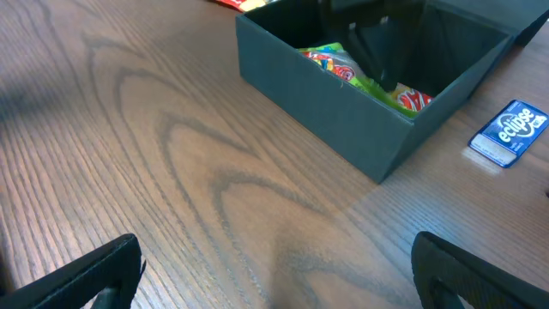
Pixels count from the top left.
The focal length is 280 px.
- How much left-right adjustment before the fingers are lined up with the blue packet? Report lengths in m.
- 0.211m to the right, approximately.
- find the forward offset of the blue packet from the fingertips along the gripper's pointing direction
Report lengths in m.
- That'd be 0.166m.
